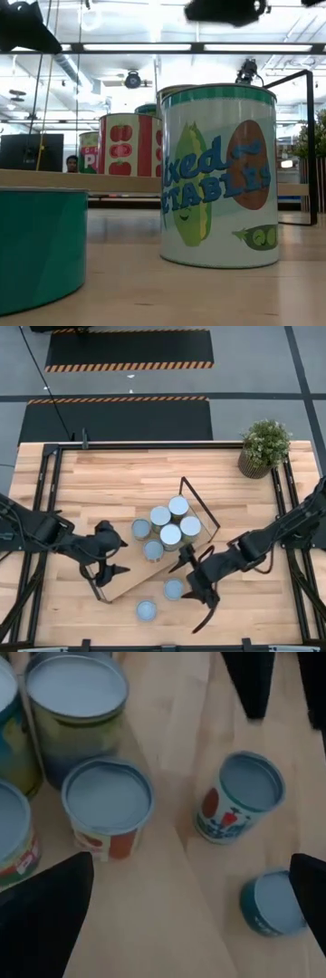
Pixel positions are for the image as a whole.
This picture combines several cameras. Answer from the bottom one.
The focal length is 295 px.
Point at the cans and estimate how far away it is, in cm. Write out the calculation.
Position in the image: (108, 800)
Endpoints: (81, 846), (125, 762)
Size in the image = √((125 - 81)² + (846 - 762)²) = 95 px
Actual size ≈ 7.0 cm
Distance from the camera = focal length · actual size / size in the image = 295 · 7.0 / 95 = 21.7 cm
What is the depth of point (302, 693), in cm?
50.0
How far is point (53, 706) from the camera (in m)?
0.179
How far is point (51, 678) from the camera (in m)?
0.188
